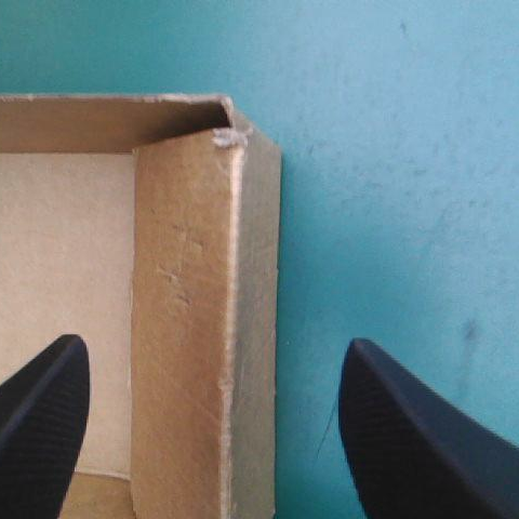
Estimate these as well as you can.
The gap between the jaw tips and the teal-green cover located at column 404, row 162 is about 16.9 cm.
